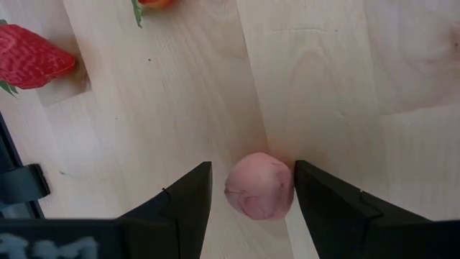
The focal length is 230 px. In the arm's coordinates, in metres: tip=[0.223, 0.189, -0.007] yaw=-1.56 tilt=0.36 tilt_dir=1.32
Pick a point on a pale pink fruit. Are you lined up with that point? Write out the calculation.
Pale pink fruit: pixel (259, 185)
Where the gripper would land: (253, 170)
Gap right in the picture ~ 0.006 m
Gap up in the picture ~ 0.000 m
Picture right, in the arm's axes = (cos(yaw), sin(yaw)) = (cos(-1.56), sin(-1.56)) = (0.011, -1.000)
Picture up, in the arm's axes = (-sin(yaw), cos(yaw)) = (1.000, 0.011)
Move = gap right * picture right + gap up * picture up = 0.006 * (0.011, -1.000) + 0.000 * (1.000, 0.011) = (0.000, -0.006) m
New position = tip + move = (0.223, 0.189) + (0.000, -0.006) = (0.223, 0.183) m
Length of the move = sqrt(0.000**2 + (-0.006)**2) = 0.006 m
Lined up (within 0.02 m)? 0.006 < 0.02, so yes
